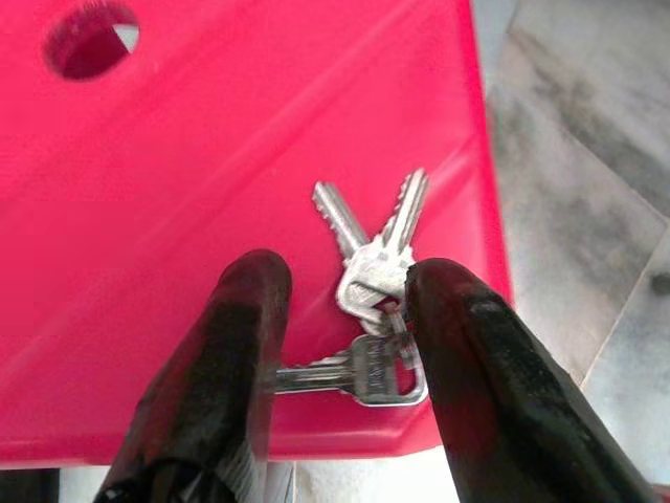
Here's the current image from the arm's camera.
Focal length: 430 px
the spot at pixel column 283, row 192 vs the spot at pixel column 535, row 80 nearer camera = The spot at pixel column 283, row 192
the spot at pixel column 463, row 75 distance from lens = 13.8 cm
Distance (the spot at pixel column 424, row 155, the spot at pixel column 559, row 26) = 70.1 cm
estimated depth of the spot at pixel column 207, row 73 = 14.3 cm
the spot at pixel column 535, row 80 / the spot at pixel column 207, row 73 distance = 63.7 cm
